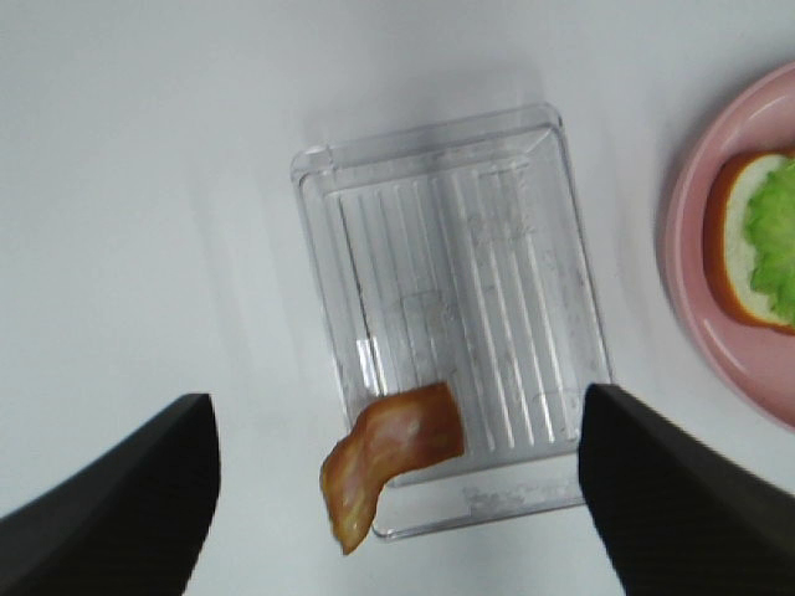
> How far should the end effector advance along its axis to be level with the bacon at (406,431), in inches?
The forward offset of the bacon at (406,431) from the gripper's fingertips along the tool axis is 7.2 inches.
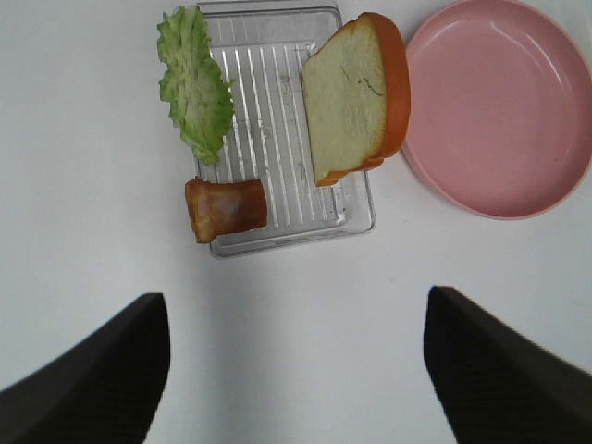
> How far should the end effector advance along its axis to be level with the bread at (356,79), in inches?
The forward offset of the bread at (356,79) from the gripper's fingertips along the tool axis is 8.7 inches.
